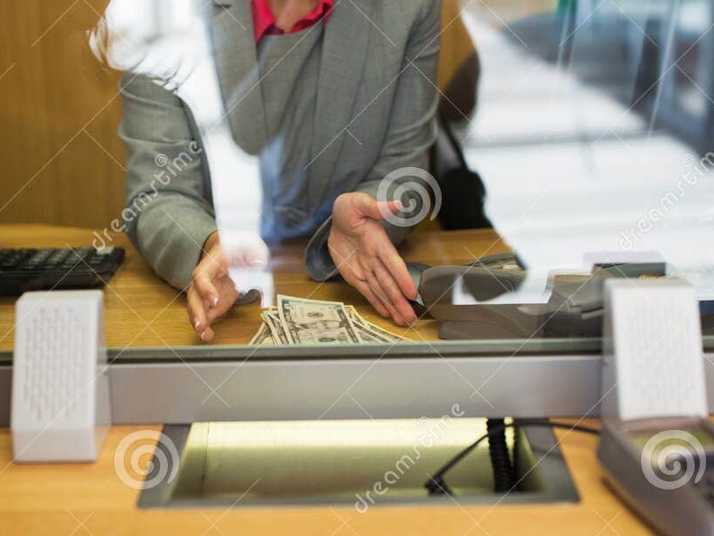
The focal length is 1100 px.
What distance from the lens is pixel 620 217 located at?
138 centimetres

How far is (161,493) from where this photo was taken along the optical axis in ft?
3.73

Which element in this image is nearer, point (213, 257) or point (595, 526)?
point (595, 526)

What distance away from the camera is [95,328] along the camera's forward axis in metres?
1.20

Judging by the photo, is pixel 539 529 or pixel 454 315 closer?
pixel 539 529

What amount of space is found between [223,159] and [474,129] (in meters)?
0.31

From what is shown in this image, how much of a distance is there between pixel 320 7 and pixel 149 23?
204 millimetres

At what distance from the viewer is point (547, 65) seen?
4.61ft

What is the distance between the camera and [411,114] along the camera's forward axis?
1.35 meters

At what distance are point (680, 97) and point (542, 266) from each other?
0.26 meters

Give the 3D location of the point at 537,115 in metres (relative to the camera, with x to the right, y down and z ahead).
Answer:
(0.22, -0.19, 1.41)

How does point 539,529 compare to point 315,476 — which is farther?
point 315,476

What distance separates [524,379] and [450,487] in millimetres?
151

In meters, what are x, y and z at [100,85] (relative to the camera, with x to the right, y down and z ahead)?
(-0.29, -0.21, 1.26)

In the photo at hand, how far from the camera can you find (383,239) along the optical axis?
4.42 feet

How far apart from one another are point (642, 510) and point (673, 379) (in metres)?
0.20

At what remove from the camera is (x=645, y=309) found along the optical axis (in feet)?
4.05

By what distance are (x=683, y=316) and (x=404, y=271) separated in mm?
323

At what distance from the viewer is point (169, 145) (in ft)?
4.29

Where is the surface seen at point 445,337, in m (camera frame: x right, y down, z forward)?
(0.10, 0.08, 1.31)

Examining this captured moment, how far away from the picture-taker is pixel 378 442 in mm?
1291
